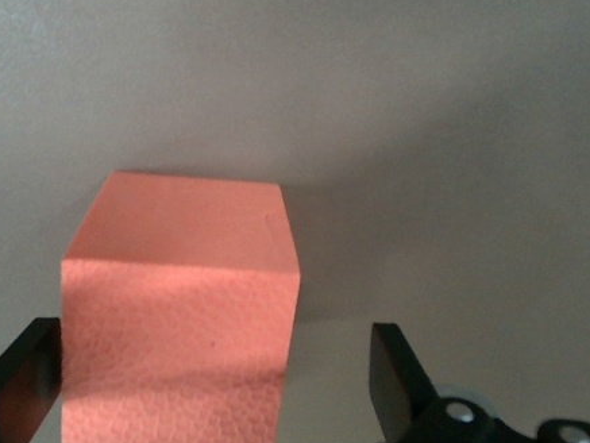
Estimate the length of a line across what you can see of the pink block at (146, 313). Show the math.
Physical span ≈ 5.7 cm
Opposite edges: (62, 310), (291, 319)
Apparent span = √((291 − 62)² + (319 − 310)²) = 229 px
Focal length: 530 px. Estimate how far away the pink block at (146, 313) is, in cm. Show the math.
Distance from the camera = focal length × physical span ÷ apparent span = 530 × 5.7 ÷ 229 = 13.2 cm
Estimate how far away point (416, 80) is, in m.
0.18
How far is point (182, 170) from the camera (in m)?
0.18
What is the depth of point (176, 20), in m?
0.17
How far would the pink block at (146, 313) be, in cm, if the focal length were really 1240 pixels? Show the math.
Distance from the camera = focal length × physical span ÷ apparent span = 1240 × 5.7 ÷ 229 = 30.9 cm
